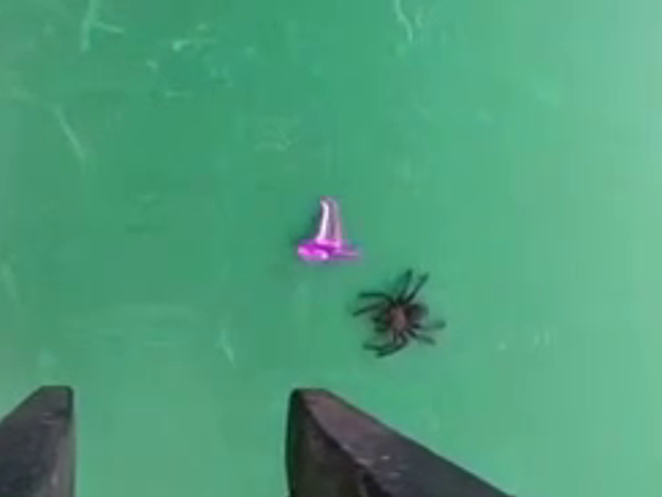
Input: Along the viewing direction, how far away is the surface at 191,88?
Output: About 31.2 cm from the camera.
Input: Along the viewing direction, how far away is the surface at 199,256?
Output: About 31.6 cm from the camera.
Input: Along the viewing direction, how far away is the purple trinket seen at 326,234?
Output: About 33.0 cm from the camera.
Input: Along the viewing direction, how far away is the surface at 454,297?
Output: About 34.8 cm from the camera.
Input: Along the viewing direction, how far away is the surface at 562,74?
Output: About 35.7 cm from the camera.
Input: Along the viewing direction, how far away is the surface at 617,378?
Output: About 37.1 cm from the camera.
